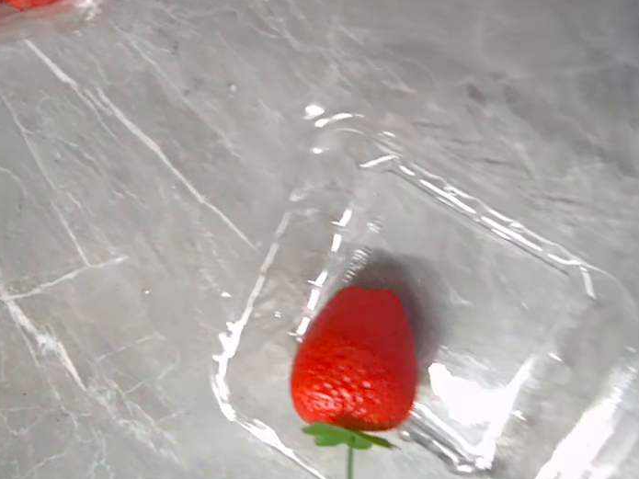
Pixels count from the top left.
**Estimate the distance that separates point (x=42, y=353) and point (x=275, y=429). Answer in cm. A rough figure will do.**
Looks like 11 centimetres.

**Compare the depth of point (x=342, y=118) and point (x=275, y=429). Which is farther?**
Point (x=275, y=429), I'd say.

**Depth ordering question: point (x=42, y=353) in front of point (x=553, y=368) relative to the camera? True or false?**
False.

